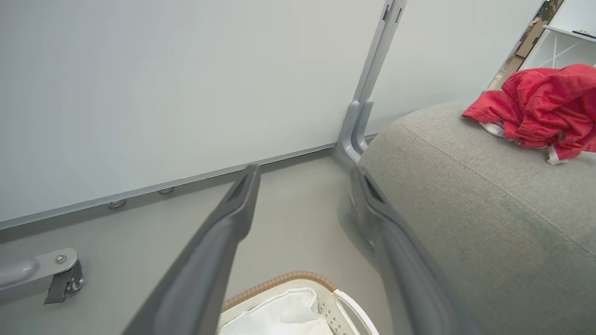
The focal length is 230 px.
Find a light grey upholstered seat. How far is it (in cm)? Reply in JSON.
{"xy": [497, 208], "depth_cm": 31.5}
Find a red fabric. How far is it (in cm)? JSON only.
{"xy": [543, 106], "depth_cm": 32.6}
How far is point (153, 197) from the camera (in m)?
0.572
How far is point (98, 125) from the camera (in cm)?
37.6
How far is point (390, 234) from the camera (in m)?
0.071
